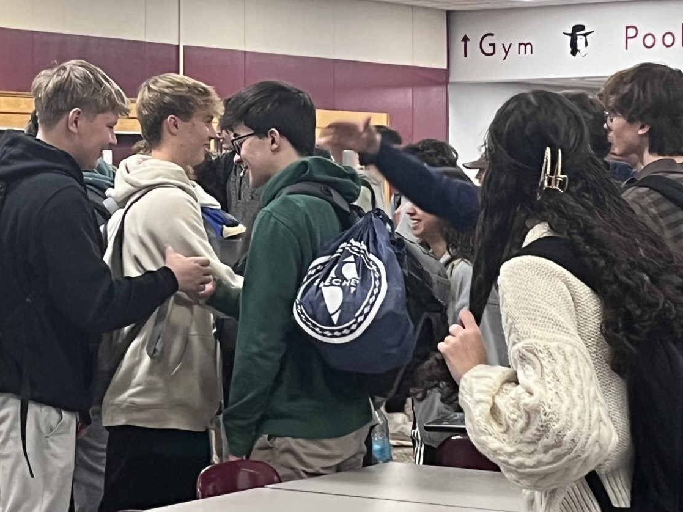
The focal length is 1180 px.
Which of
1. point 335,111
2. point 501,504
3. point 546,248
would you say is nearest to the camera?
point 546,248

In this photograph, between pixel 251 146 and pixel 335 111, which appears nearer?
pixel 251 146

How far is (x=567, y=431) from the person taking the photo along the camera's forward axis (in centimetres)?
202

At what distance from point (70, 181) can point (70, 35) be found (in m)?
6.88

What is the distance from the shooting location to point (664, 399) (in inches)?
83.5

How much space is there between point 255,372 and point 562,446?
4.22ft

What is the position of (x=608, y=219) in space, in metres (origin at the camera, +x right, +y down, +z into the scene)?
(0.51, -0.07, 2.25)

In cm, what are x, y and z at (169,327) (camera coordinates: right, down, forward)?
(-52, 22, 354)

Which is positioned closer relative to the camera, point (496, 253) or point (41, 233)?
point (496, 253)

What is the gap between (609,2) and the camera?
504 inches

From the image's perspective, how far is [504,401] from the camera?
2111mm

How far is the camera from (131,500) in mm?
3497

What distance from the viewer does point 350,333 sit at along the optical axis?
10.2ft

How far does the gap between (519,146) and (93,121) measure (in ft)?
5.59

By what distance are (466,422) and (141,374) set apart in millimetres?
1513

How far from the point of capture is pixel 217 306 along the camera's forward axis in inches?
139

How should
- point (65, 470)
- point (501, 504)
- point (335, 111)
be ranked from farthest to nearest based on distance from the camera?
point (335, 111) → point (65, 470) → point (501, 504)

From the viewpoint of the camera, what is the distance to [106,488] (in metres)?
3.51

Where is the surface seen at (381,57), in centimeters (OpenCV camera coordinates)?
(44, -219, 1305)

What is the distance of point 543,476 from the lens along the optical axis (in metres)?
2.08

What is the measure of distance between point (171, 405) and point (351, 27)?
9676 millimetres

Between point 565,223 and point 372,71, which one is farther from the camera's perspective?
point 372,71

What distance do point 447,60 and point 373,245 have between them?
36.0ft
